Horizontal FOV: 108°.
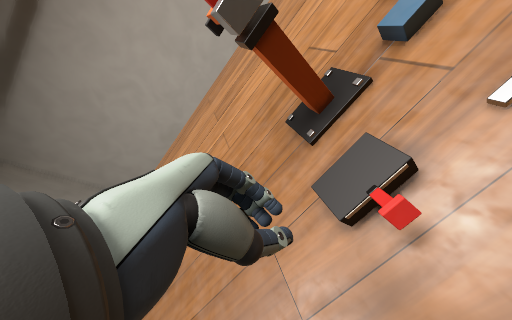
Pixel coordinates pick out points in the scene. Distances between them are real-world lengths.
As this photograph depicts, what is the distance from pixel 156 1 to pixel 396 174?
3.36 meters

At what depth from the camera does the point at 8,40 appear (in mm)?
2220

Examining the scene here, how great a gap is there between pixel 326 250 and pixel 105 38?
3488 millimetres

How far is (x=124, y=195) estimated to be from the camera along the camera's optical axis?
61mm

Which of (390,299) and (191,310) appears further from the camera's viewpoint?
(191,310)

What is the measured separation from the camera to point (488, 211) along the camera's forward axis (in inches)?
8.34

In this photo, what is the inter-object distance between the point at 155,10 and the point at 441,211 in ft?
11.21

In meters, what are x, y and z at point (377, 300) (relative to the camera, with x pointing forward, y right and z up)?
(0.248, 0.161, -0.186)

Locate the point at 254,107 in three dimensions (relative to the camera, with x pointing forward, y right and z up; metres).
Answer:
(0.726, -0.006, 0.203)

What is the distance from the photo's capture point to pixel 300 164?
1.444ft

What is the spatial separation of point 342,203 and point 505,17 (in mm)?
359

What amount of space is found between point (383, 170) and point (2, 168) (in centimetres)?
469.2

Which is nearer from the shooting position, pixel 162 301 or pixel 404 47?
pixel 404 47

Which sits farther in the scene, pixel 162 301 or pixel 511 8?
pixel 162 301

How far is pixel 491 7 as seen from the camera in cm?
29.1

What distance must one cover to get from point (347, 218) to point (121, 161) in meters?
4.08

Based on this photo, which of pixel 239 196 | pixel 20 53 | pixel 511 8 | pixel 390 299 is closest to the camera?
pixel 239 196

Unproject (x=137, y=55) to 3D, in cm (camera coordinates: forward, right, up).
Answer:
(267.7, -169.0, 149.0)

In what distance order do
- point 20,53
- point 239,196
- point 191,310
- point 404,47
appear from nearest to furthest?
point 239,196 < point 404,47 < point 191,310 < point 20,53

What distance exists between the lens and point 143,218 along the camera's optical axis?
0.06m

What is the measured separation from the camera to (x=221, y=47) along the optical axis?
2953 mm

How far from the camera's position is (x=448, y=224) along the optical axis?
9.05 inches

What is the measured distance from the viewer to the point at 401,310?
0.23 metres
